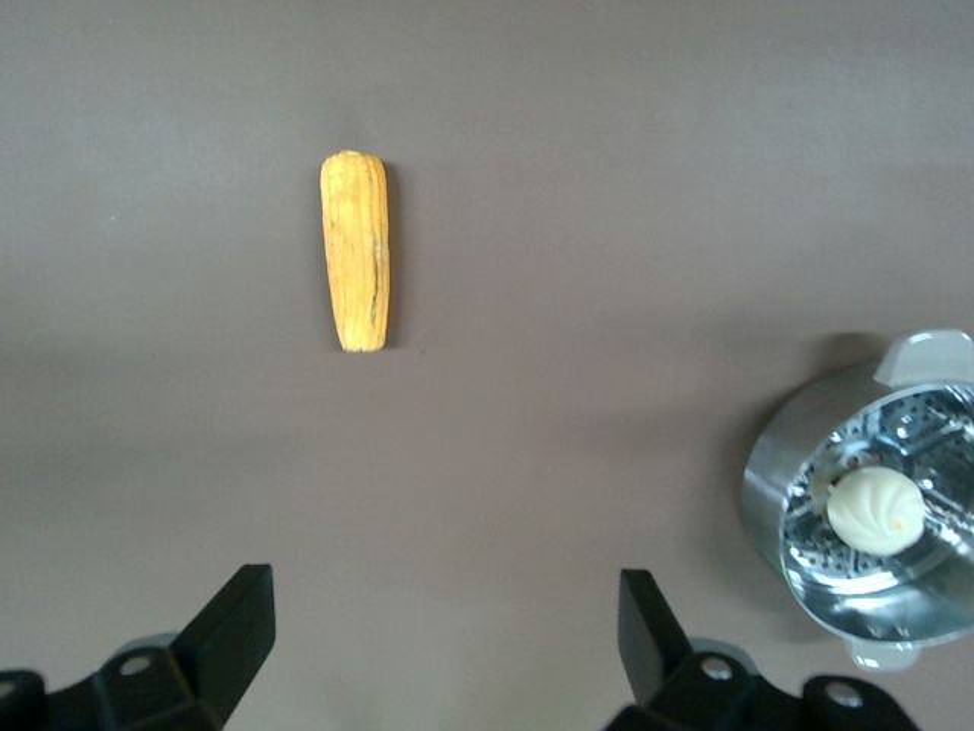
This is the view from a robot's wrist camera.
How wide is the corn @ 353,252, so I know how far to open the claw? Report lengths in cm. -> 5.0 centimeters
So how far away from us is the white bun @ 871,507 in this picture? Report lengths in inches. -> 20.3 inches
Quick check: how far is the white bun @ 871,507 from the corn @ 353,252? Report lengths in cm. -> 49.3 centimeters
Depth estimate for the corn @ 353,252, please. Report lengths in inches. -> 17.8 inches
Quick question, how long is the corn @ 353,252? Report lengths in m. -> 0.153 meters
